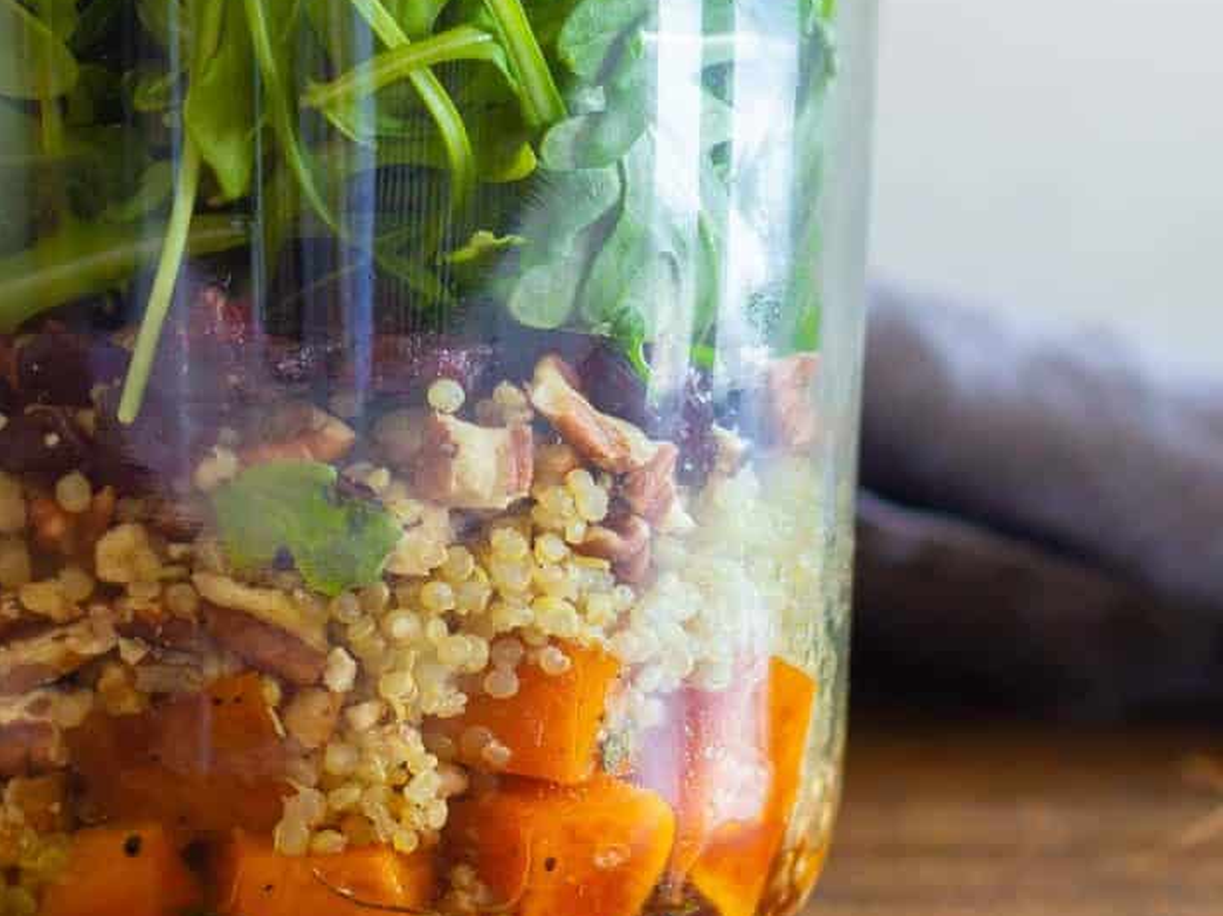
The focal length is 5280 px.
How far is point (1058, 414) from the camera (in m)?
0.585
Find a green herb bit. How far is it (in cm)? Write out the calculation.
Pixel: (305, 524)
Edges: (212, 496), (391, 550)
Size in the image = √((391 - 212)² + (550 - 496)²) = 187 px
Real size ≈ 1.6 cm
Distance from the camera = focal length · real size / size in the image = 5280 · 1.6 / 187 = 45.2 cm
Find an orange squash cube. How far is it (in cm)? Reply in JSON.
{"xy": [565, 868], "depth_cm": 46.8}
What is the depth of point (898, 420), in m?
0.587
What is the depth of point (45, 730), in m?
0.466
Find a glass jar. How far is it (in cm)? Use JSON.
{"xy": [321, 49], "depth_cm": 45.4}
